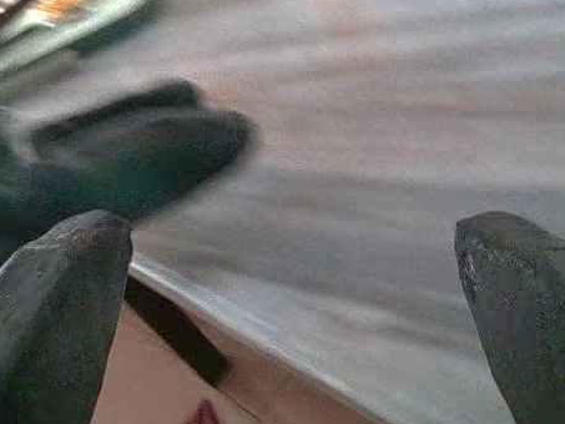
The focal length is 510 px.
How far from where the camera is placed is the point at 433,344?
13.4 centimetres

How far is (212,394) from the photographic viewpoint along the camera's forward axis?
1.056 m

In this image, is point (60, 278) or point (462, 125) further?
point (462, 125)

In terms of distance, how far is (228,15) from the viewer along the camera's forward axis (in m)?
0.418

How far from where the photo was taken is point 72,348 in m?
0.071

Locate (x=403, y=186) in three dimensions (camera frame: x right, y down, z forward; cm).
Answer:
(4.3, -0.9, 18.1)

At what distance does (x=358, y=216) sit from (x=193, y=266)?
0.227 ft

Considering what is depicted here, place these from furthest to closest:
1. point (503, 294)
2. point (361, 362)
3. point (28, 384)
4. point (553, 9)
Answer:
point (553, 9)
point (361, 362)
point (503, 294)
point (28, 384)

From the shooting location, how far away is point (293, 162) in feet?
0.728

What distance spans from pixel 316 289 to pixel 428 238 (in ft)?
0.130

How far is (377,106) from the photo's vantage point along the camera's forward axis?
22.4cm

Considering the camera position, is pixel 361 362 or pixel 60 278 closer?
pixel 60 278

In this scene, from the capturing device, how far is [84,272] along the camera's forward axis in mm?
77

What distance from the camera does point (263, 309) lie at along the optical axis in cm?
17.0

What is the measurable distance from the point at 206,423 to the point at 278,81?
89.2 centimetres

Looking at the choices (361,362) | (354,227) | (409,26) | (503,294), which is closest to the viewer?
(503,294)

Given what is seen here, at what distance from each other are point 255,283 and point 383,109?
98 mm

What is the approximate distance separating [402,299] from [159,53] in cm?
35.8

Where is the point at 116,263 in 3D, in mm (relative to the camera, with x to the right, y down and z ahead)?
(-31, 9, 92)

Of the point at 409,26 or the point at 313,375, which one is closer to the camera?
the point at 313,375

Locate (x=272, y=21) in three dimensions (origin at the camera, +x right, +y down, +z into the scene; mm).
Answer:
(-8, -138, 361)

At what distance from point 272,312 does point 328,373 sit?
0.105 ft

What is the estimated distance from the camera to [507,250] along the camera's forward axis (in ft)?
0.261
